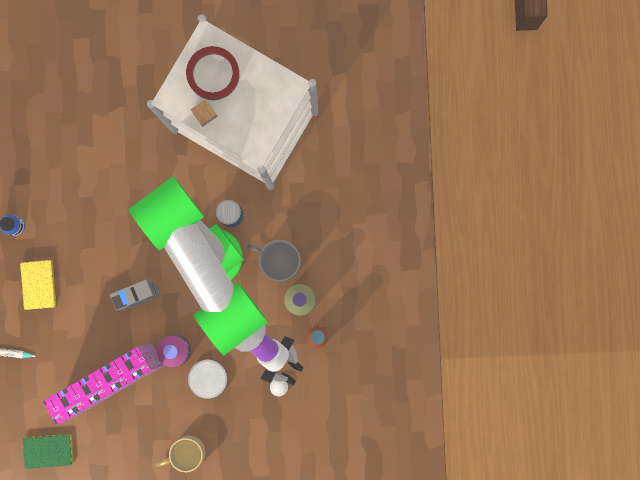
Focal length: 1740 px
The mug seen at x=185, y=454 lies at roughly 3.8 metres from the camera.
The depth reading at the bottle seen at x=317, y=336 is 3.7 metres.
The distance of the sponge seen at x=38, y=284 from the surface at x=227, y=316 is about 0.7 metres.
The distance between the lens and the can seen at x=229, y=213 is 3.7 metres.
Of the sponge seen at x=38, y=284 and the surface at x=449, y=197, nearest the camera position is the sponge seen at x=38, y=284.
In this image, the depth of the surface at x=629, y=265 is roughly 4.5 metres.
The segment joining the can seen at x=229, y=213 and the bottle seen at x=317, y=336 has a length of 0.3 metres.
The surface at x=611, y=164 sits 4.6 metres from the camera.
